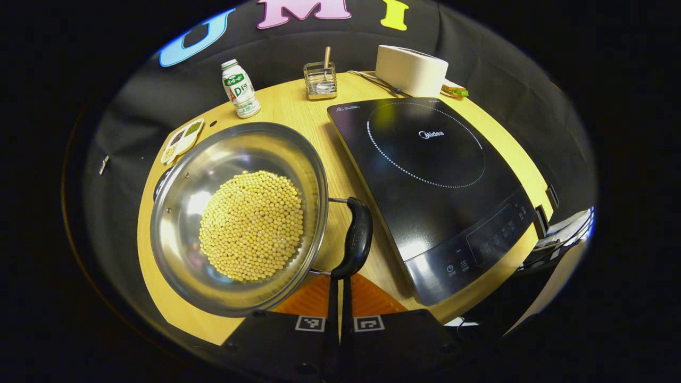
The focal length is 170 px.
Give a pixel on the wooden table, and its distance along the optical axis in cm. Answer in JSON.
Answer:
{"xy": [298, 109], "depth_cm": 35.1}

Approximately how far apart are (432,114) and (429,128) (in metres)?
0.061

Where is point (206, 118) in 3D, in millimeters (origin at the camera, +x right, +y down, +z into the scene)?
(-462, -303, 392)

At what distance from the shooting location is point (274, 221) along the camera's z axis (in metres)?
0.200

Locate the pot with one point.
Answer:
[181,223]

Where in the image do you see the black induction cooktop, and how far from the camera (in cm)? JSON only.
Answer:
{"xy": [431, 191], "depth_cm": 17.3}

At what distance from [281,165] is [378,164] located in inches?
5.02

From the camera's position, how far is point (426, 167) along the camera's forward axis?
0.189 m

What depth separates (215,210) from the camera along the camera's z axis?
0.206m

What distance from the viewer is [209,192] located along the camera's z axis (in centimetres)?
21.5

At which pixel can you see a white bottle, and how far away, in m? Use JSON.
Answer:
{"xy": [240, 89], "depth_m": 0.271}

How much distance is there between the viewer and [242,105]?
1.032ft

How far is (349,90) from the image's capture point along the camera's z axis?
386mm

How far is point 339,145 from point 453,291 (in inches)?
11.19

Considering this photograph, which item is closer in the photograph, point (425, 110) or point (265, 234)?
point (265, 234)

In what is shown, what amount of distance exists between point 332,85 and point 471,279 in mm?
482

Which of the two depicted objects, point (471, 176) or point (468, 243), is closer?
point (468, 243)

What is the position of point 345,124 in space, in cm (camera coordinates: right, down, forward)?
(0.7, -12.1, 23.5)

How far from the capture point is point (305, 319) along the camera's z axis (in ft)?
0.200

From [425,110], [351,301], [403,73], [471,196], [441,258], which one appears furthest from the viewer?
[403,73]

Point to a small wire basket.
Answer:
(320, 81)

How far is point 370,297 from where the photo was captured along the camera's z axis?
9.0cm

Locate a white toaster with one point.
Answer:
(410, 69)
